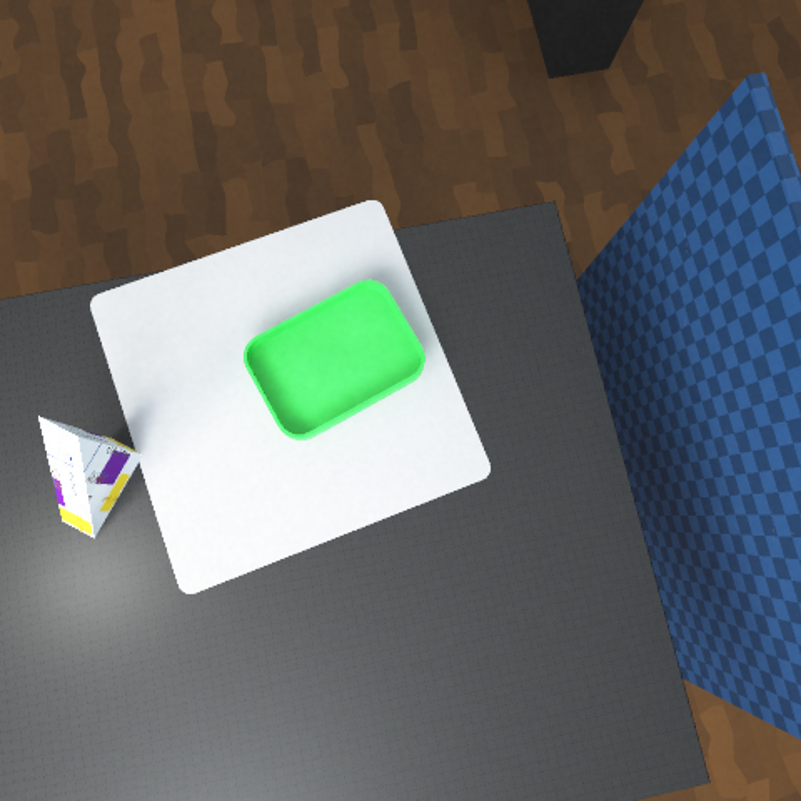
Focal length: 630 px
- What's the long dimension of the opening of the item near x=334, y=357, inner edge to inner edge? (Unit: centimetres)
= 20
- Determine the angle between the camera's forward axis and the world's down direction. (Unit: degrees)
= 11
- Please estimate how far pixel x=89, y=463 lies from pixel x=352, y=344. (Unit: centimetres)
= 35
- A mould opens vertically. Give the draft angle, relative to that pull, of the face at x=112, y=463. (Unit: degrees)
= 0
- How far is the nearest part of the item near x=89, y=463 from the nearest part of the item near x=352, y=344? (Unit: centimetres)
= 17
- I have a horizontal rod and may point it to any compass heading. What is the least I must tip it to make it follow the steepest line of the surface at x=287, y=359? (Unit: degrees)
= 0
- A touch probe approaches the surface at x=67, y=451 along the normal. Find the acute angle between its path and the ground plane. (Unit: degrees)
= 33
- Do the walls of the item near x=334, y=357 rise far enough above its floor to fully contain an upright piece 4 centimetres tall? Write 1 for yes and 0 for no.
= 0
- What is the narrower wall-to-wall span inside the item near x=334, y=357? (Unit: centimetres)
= 14
